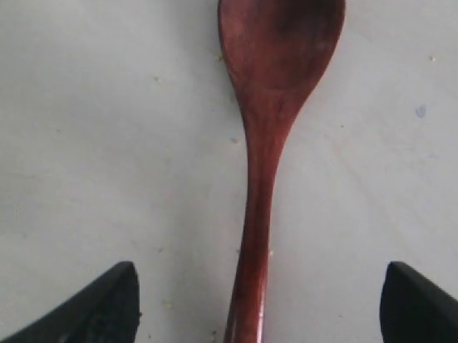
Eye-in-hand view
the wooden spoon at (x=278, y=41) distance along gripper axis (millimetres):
44
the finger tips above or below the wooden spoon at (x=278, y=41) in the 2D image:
below
